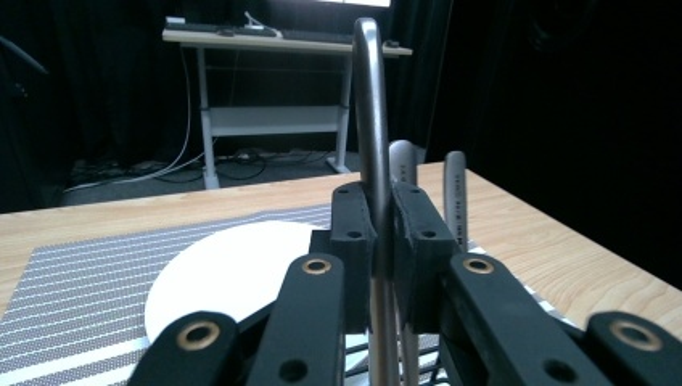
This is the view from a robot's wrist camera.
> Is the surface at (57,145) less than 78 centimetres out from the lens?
no
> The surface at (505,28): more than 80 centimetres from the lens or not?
yes
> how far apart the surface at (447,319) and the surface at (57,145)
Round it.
approximately 184 centimetres
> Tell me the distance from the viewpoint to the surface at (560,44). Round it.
approximately 119 centimetres
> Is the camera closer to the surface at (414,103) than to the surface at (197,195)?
no
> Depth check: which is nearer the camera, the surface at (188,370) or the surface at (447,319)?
the surface at (188,370)
